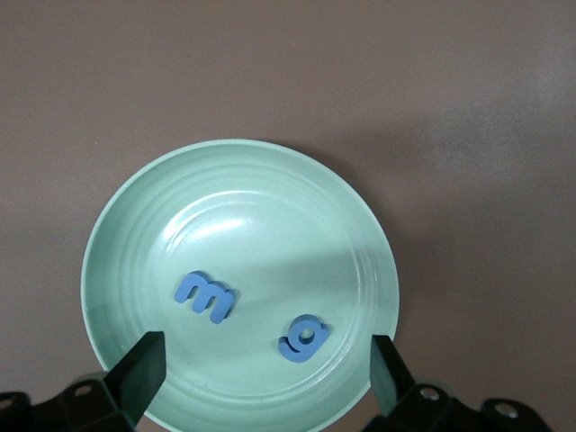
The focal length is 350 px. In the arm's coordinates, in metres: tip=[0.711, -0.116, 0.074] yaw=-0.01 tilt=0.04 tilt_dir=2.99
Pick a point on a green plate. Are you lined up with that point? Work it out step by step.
Green plate: at (245, 211)
Spot straight below the gripper: (280, 302)
Error right in the image ~ -0.022 m
Error up in the image ~ 0.063 m
Image right, in the arm's axes = (cos(yaw), sin(yaw)) = (cos(-0.01), sin(-0.01)) = (1.000, -0.010)
Image up, in the arm's axes = (-sin(yaw), cos(yaw)) = (0.010, 1.000)
Move = error right * image right + error up * image up = -0.022 * (1.000, -0.010) + 0.063 * (0.010, 1.000) = (-0.021, 0.063) m
New position = tip + move = (0.711, -0.116) + (-0.021, 0.063) = (0.690, -0.053) m
Distance to move = sqrt((-0.021)**2 + 0.063**2) = 0.066 m
Lined up (within 0.02 m)? 0.066 >= 0.02, so no
